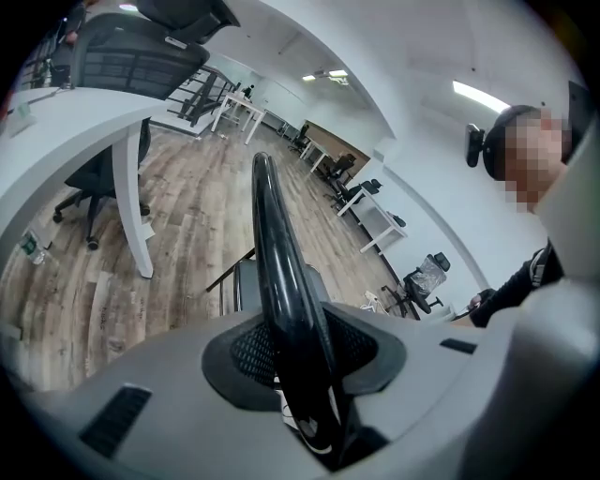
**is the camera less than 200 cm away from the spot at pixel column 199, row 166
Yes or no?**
yes

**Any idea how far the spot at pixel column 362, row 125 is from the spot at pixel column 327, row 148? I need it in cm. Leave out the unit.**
145.0

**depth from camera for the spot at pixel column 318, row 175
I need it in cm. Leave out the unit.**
426.4

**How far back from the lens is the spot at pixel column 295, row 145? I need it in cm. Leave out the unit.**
536.9

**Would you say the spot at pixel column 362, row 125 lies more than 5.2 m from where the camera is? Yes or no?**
no

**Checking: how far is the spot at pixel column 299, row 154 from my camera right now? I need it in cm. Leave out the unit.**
498.9

